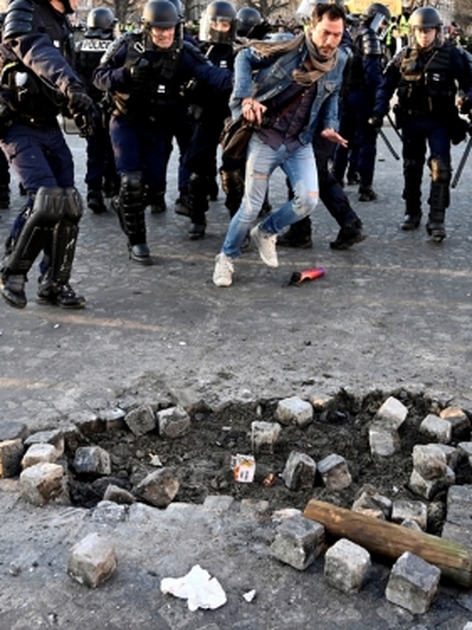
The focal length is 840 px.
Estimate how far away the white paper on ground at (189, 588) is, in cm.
268.6
